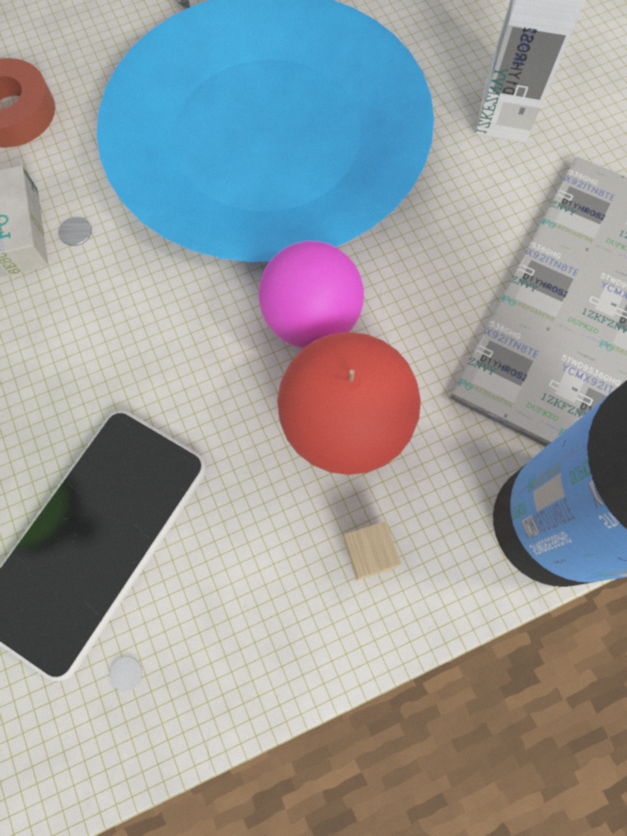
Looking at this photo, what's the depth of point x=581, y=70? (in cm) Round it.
50
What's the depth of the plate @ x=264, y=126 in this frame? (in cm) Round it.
49
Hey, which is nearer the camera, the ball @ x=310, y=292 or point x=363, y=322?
ball @ x=310, y=292
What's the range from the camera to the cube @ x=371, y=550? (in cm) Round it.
37
